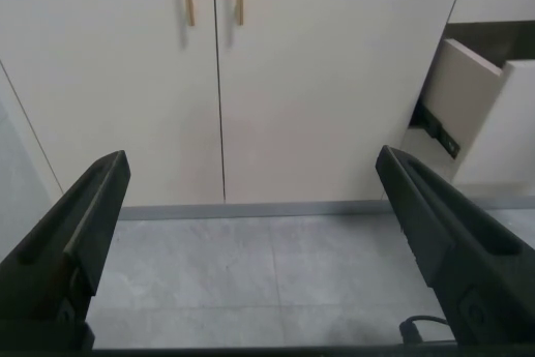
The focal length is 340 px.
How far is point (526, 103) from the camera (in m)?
0.527
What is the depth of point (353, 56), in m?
0.646
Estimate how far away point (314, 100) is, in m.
0.710
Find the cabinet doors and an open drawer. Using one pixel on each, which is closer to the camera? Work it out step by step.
Cabinet doors: pixel (210, 78), depth ≈ 66.6 cm
Open drawer: pixel (479, 98), depth ≈ 55.8 cm
Compare the depths: 55.8 < 66.6
Answer: open drawer
